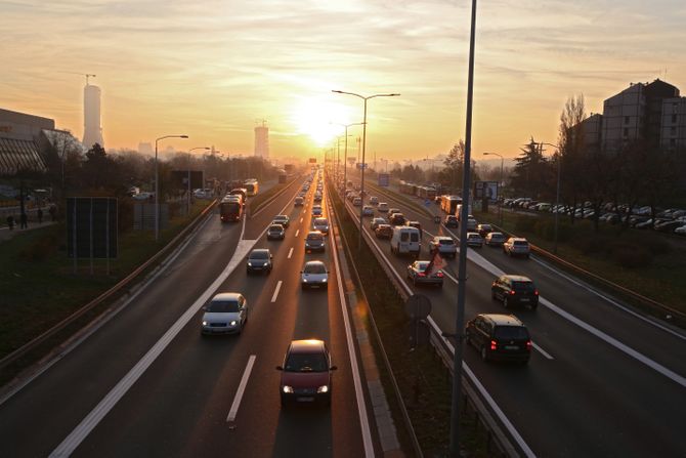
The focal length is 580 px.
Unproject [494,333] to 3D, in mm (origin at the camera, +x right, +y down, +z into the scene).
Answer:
(4964, 3432, 19125)

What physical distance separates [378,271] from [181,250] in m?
18.8

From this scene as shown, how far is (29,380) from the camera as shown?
16875 millimetres

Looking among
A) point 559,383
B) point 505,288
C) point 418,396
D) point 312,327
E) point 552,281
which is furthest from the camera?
point 552,281

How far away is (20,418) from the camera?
14078 millimetres

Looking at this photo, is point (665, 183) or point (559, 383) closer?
point (559, 383)

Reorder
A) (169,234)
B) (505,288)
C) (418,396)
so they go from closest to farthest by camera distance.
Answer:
(418,396) → (505,288) → (169,234)

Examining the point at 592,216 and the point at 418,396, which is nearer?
the point at 418,396

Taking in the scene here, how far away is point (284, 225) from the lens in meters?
61.2

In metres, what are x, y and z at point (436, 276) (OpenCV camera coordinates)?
(5.19, 2.61, 32.25)

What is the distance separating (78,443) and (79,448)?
11.2 inches

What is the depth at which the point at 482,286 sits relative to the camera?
33375mm

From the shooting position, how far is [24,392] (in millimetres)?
15867

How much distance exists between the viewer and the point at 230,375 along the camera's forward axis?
17.5 metres

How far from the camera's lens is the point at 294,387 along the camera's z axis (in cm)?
1473

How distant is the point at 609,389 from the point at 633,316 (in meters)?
12.2

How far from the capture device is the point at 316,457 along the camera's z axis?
40.0 feet

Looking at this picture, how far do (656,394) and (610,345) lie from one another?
5.40 meters

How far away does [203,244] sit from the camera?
4938 centimetres

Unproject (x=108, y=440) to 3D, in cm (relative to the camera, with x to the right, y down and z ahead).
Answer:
(-522, 468, 1292)

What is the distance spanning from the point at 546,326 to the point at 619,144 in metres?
62.0

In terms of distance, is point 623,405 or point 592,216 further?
point 592,216

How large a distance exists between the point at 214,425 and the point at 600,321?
1932 centimetres
